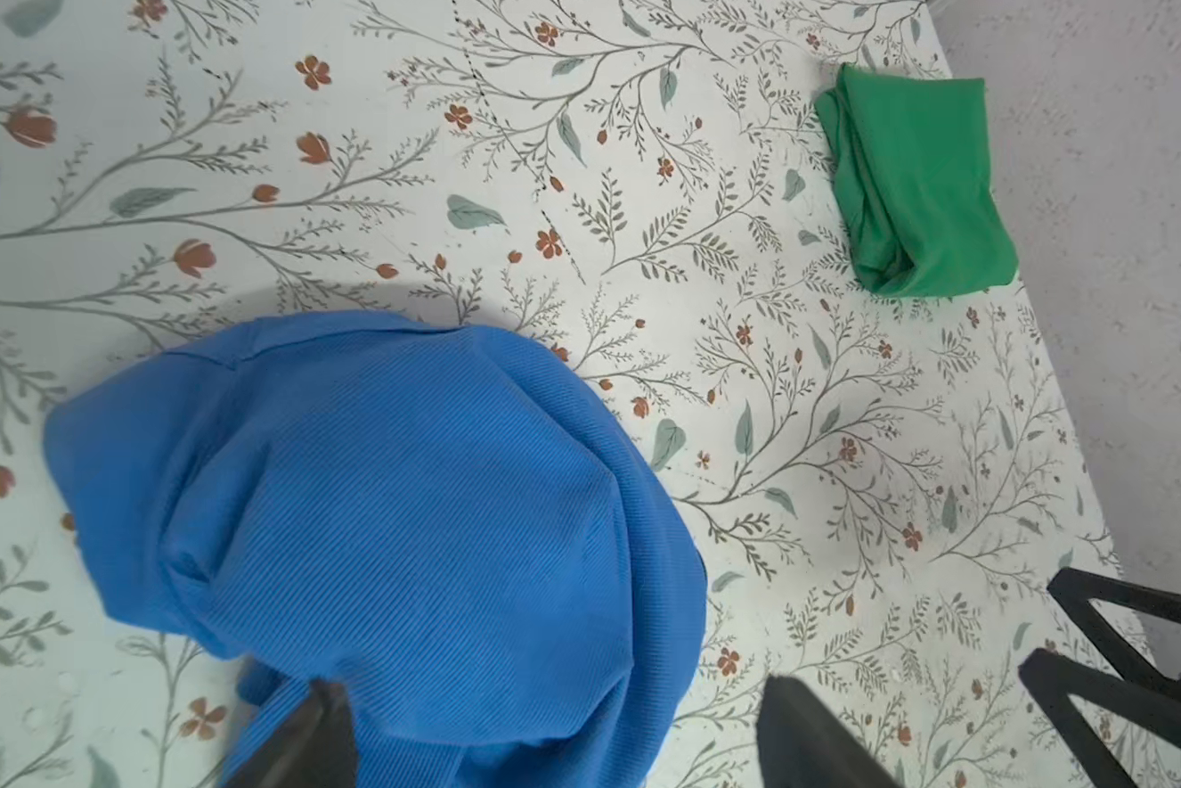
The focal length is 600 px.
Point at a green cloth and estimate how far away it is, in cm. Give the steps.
Location: (909, 129)
Endpoints: (896, 77), (937, 296)
Apparent size = sqrt((937 - 896)**2 + (296 - 77)**2) = 223 px
Physical size ~ 16.4 cm
Depth = focal length * physical size / apparent size = 600 * 16.4 / 223 = 44.1 cm
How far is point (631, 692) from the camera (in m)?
0.245
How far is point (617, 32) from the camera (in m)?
0.401
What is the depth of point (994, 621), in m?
0.434
